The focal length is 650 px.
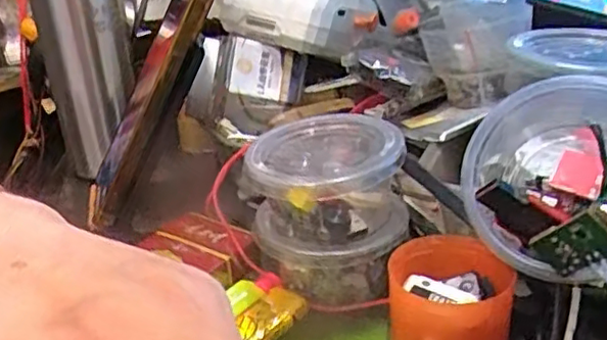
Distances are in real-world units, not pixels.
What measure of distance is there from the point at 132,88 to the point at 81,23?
0.062 m

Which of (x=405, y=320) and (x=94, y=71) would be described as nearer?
(x=405, y=320)

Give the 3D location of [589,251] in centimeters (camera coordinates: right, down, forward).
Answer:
(10.1, 2.9, 23.7)

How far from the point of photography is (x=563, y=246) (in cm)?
23.7

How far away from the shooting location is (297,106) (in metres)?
0.413

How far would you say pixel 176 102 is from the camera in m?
0.417

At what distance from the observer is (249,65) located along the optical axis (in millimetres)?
420

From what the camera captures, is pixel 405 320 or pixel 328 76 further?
pixel 328 76

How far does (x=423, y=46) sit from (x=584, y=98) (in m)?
0.133

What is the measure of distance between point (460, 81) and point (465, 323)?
6.76 inches

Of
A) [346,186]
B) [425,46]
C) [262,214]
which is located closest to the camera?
[346,186]

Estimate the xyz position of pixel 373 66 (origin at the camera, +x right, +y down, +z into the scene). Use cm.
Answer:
(4.2, -6.2, 39.5)

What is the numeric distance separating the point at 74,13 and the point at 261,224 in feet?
0.764

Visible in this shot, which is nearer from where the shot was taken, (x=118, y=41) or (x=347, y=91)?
(x=347, y=91)

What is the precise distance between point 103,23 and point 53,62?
0.164 feet

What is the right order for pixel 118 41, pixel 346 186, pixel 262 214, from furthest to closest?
1. pixel 118 41
2. pixel 262 214
3. pixel 346 186

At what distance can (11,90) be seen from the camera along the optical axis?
2.631 ft

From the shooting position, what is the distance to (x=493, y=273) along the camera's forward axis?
297 mm

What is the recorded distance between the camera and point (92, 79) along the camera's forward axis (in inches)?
19.18

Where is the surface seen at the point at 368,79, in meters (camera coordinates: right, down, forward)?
(0.040, -0.056, 0.405)

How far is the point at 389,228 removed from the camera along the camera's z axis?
0.327 metres

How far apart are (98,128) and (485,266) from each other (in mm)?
323

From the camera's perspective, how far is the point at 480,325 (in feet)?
0.870
